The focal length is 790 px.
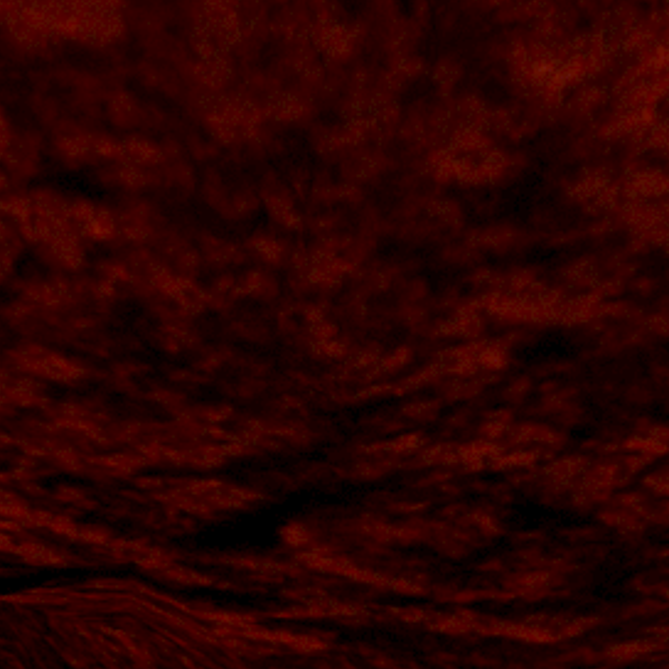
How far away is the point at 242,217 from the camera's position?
1390 millimetres

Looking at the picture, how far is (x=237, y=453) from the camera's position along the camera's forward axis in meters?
1.76

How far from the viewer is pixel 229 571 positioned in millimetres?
2108

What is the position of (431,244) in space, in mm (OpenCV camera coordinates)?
(171, -148, 1422)

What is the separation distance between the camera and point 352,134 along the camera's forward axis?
133 cm

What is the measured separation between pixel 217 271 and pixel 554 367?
719 mm

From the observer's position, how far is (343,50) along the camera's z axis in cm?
128

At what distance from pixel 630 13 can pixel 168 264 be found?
840 millimetres

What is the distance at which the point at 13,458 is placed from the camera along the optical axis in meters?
1.80

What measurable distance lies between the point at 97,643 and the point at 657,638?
7.16ft

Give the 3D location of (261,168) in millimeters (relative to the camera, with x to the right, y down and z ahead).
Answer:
(-120, -263, 1353)

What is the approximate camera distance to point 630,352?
1.63 metres

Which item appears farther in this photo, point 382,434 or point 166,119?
point 382,434

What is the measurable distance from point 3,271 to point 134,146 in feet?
1.15

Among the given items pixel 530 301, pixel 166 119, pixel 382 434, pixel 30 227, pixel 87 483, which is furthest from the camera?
pixel 87 483

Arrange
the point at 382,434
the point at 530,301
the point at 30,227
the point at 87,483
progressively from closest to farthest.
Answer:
the point at 30,227 → the point at 530,301 → the point at 382,434 → the point at 87,483

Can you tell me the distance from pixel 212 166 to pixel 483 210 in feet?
1.52

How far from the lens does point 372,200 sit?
1.37m

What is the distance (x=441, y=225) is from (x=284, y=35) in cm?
39

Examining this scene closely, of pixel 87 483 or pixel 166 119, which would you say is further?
pixel 87 483

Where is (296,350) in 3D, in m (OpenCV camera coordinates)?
(-0.07, 0.04, 1.53)

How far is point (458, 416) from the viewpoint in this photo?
169 centimetres
